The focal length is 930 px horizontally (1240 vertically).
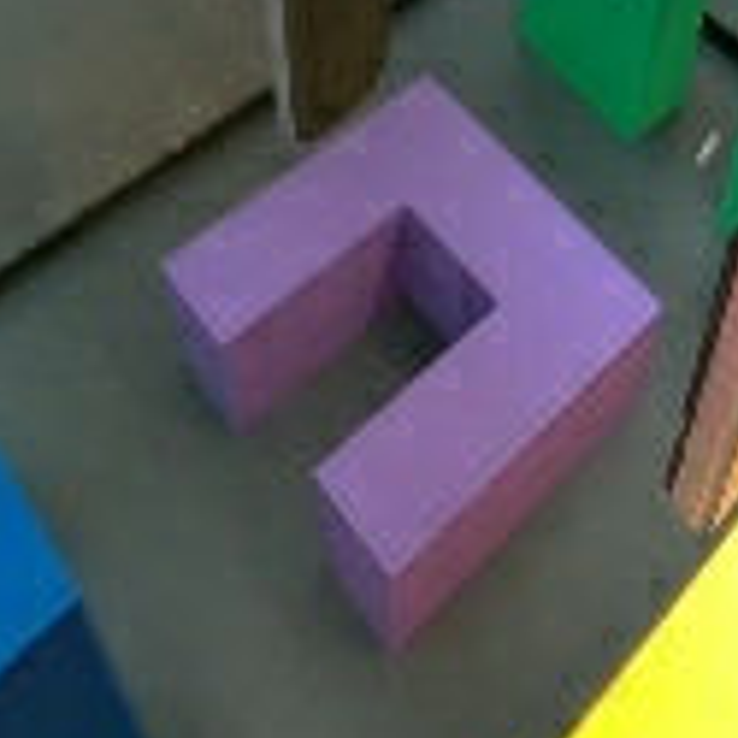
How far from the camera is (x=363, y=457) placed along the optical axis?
0.231 meters

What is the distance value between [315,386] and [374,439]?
5.1cm

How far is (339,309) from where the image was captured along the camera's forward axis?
278mm

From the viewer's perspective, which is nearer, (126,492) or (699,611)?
(699,611)

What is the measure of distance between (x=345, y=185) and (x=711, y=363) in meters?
0.172

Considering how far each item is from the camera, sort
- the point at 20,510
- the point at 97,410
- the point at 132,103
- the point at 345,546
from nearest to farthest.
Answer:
the point at 20,510, the point at 345,546, the point at 97,410, the point at 132,103

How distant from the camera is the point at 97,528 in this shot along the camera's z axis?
25.9cm

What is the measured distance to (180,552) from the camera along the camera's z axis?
0.254 metres

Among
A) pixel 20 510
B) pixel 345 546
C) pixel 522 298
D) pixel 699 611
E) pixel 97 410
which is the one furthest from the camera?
pixel 97 410

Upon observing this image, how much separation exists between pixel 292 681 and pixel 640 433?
0.377ft

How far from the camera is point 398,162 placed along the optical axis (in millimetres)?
282

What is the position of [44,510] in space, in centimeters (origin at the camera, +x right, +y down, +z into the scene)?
(-9.0, 3.0, 26.2)

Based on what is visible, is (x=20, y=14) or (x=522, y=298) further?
(x=20, y=14)

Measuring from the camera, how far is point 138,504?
0.860ft

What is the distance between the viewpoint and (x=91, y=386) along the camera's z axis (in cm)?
28.3

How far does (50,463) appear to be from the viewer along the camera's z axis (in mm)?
270

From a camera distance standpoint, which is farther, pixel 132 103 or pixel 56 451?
pixel 132 103

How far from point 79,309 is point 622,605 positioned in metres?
0.178

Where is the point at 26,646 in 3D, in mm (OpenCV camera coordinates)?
(-48, 29, 132)

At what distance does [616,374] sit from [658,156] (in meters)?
0.100

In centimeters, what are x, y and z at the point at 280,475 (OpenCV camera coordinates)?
(-2.5, 2.3, 26.5)

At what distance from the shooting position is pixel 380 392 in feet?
0.914

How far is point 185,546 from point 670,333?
15.5cm
